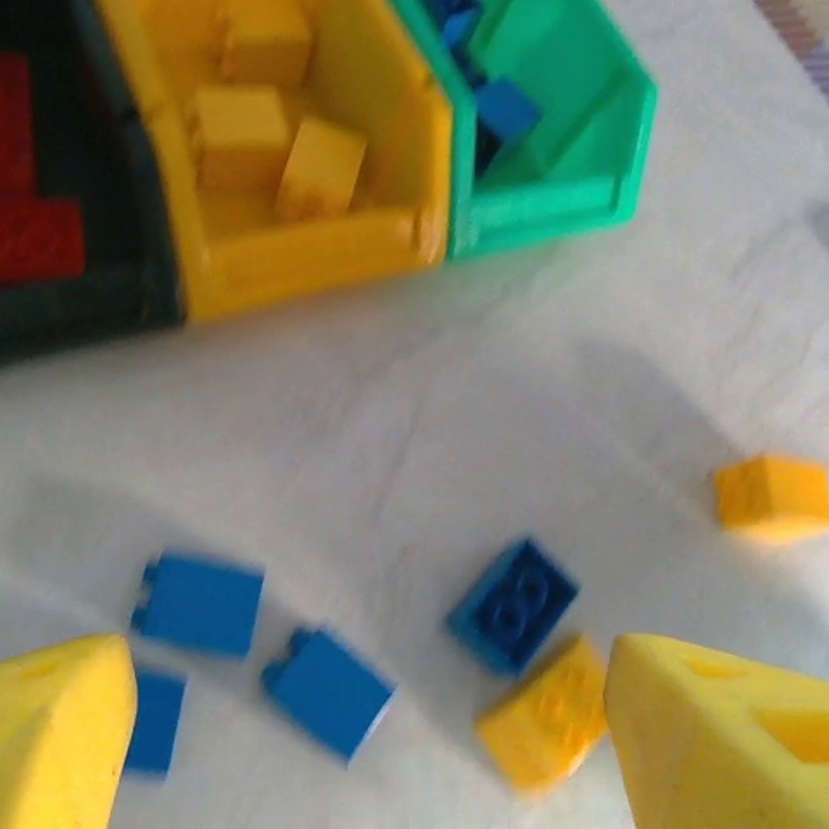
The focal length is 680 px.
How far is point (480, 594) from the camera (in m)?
0.267
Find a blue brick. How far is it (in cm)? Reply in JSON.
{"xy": [506, 613], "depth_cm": 27.1}
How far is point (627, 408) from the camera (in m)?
0.350
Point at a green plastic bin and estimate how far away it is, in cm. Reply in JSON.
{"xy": [572, 180], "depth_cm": 33.4}
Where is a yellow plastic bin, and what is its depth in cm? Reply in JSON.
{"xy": [246, 259], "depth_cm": 26.6}
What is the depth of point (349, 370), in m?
0.311
